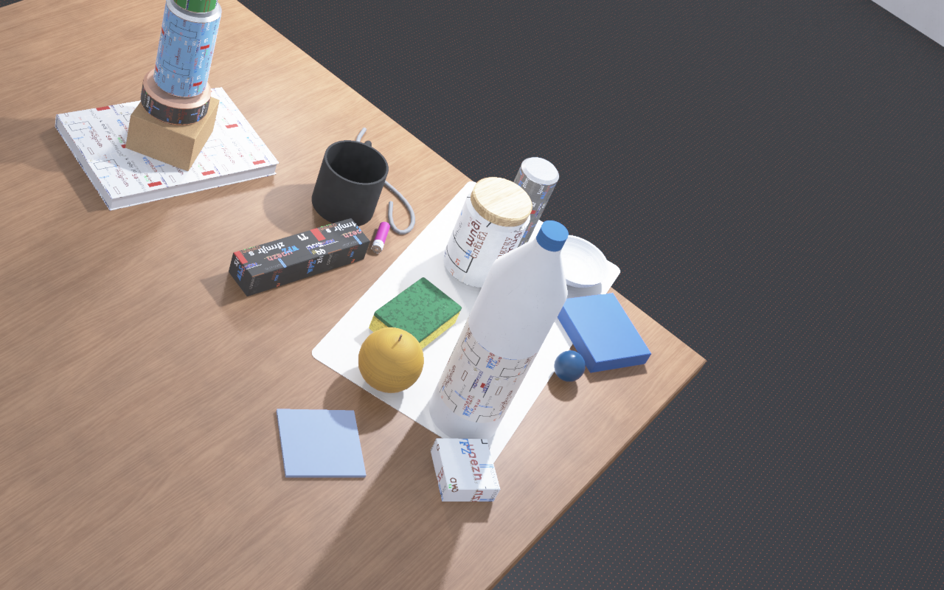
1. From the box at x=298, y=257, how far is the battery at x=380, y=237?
0.14 m
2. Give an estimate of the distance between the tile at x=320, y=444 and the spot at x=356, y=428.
0.05 m
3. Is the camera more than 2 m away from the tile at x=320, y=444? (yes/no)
No
